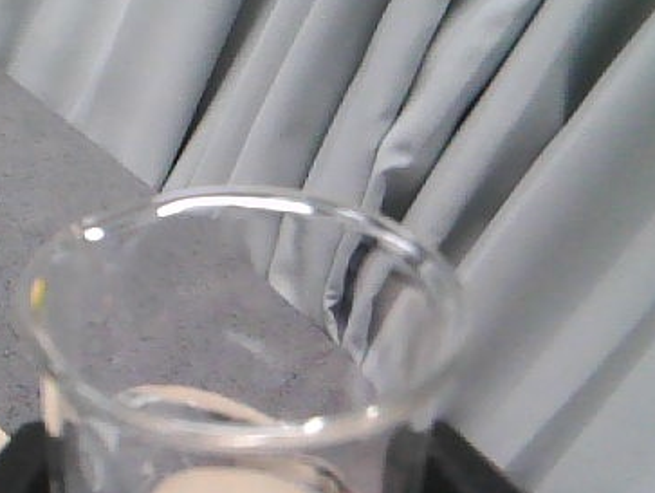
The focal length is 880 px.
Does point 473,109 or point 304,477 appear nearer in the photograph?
point 304,477

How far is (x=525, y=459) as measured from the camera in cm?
64.2

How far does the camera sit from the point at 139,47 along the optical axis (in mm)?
693

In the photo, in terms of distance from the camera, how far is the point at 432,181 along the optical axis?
60.3 centimetres

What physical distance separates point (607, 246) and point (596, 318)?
50 mm

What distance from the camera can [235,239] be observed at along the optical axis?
113 mm

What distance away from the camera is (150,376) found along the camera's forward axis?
0.391 ft

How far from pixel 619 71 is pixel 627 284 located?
14.1 cm

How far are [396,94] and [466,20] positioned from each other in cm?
6.4

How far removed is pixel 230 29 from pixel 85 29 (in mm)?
138

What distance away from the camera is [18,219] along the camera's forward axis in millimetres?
552

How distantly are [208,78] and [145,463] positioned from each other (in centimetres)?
63.0

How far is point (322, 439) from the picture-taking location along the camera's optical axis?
86 mm

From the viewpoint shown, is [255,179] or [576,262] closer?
[576,262]

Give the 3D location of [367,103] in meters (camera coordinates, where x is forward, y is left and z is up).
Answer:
(0.608, -0.027, 0.097)

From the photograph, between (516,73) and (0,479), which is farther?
(516,73)

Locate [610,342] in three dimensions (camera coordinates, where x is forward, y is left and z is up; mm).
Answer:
(612, -187, -64)

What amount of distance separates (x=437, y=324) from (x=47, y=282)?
0.05 meters

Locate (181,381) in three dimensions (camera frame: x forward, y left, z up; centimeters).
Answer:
(12.3, 2.0, -1.9)

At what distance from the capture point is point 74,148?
0.69 m

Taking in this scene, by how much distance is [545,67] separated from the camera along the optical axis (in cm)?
55.9

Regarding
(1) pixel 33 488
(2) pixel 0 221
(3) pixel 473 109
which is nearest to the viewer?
(1) pixel 33 488

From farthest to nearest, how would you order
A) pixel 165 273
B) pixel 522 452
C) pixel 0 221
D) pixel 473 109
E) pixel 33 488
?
1. pixel 522 452
2. pixel 473 109
3. pixel 0 221
4. pixel 165 273
5. pixel 33 488
